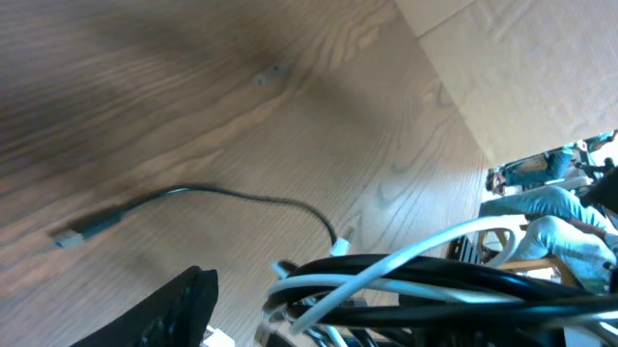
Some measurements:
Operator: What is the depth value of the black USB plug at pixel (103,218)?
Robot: 9.4 inches
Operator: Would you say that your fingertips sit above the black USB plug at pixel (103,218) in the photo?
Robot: No
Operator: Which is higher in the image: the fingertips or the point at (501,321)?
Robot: The fingertips
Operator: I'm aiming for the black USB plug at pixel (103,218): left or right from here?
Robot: Left
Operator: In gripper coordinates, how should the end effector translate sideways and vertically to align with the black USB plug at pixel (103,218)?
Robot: 6.2 inches to the left and 2.5 inches down
